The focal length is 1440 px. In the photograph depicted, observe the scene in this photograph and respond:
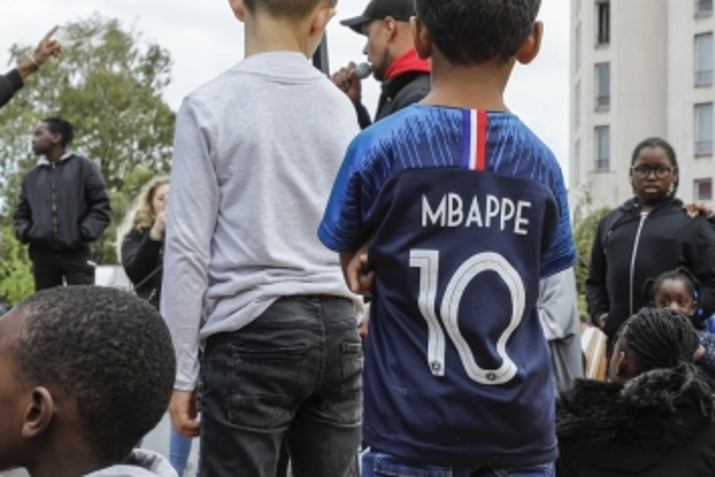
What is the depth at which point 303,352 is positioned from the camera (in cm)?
353

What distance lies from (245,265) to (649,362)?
2.09m

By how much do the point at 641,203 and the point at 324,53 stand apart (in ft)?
8.12

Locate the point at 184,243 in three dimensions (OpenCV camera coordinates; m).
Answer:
(-0.43, 0.01, 3.57)

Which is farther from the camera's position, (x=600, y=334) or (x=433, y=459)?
(x=600, y=334)

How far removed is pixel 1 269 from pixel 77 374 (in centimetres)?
4065

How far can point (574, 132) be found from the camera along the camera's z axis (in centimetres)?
7073

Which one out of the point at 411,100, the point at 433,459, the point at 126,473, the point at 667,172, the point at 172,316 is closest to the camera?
the point at 126,473

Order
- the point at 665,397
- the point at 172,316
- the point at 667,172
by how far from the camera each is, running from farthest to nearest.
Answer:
1. the point at 667,172
2. the point at 665,397
3. the point at 172,316

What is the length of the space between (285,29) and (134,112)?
42667 millimetres

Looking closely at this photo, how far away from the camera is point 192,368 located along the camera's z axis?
3541 mm

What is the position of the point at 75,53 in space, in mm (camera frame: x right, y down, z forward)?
(-9002, -5903, 46392)

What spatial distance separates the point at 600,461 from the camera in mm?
5080

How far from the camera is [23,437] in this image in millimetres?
2325

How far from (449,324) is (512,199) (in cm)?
31

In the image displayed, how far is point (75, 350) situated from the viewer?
90.8 inches

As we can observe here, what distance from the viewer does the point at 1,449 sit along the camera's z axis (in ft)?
7.70

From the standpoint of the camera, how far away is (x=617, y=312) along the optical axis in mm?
7373

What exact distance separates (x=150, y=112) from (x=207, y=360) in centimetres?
4318

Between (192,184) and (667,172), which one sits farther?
(667,172)

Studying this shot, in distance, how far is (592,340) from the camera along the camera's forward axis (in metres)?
7.91

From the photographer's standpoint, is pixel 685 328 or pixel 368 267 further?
pixel 685 328

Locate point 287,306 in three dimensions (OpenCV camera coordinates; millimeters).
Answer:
(-172, 168, 3565)
